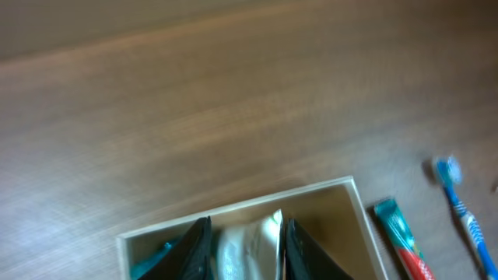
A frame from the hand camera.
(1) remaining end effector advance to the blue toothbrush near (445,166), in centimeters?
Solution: 19.1 cm
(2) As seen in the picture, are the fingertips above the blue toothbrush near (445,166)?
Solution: no
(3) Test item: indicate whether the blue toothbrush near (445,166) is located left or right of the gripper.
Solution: right
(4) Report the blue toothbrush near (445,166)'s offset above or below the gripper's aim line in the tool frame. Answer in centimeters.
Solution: down 9.1 cm
